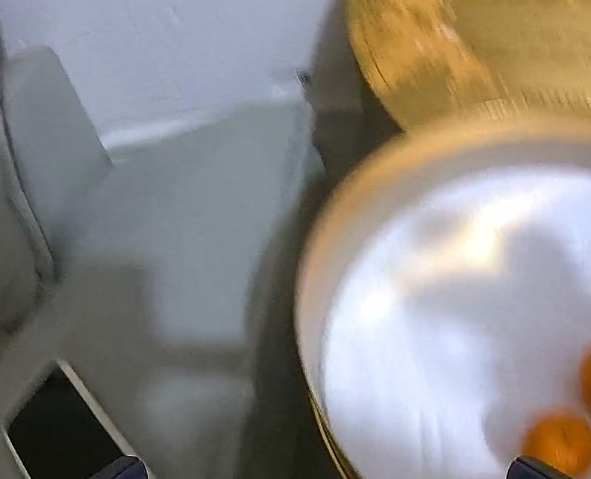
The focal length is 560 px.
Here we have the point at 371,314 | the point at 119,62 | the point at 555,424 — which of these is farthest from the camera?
the point at 119,62

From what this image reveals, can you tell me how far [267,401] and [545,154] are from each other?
0.949ft

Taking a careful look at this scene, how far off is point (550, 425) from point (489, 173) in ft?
0.77

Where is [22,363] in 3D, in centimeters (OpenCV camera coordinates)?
(-23.9, 10.0, 43.3)

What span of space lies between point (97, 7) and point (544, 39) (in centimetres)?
44.9

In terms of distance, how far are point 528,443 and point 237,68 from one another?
0.48 metres

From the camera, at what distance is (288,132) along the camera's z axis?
1.730 feet

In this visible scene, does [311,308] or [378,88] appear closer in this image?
[311,308]

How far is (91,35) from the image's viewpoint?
57.2 centimetres

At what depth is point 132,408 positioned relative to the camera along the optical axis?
14.17 inches

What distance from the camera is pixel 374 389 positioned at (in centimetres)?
32.9

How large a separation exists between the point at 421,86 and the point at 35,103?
0.40 metres

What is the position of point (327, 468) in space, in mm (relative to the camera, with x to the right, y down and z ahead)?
(20, 147, 334)

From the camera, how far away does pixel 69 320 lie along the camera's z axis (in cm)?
43.8

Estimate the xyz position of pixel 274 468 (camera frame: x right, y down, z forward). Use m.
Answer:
(-0.016, 0.151, 0.347)

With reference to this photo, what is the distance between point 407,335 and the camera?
0.35 metres

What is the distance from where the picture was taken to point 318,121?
1.966 ft

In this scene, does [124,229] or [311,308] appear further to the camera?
[124,229]

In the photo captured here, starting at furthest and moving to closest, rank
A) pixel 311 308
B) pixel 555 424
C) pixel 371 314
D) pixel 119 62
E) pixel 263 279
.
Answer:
pixel 119 62, pixel 263 279, pixel 371 314, pixel 311 308, pixel 555 424

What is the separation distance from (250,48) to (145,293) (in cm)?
29.0

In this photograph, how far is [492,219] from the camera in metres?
0.40

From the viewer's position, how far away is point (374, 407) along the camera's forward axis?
1.050 feet

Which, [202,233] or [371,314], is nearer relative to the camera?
[371,314]
